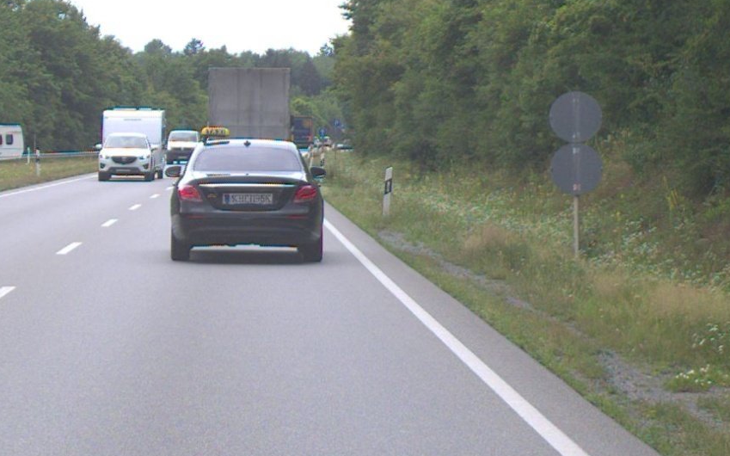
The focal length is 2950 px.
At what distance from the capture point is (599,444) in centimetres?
1456

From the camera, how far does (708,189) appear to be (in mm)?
46562

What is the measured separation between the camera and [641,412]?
1627cm

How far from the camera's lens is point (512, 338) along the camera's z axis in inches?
866

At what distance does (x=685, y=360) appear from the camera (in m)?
20.2

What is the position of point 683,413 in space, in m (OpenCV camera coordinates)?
(1.73, 1.00, 16.13)

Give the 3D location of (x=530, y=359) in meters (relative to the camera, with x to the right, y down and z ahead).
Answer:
(1.11, 0.87, 19.82)

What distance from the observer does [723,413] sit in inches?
665

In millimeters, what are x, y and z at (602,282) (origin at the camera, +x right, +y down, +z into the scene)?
(2270, 516, 28373)

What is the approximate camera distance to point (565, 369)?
19.2m

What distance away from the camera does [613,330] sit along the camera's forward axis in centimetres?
2337

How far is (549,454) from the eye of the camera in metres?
14.2
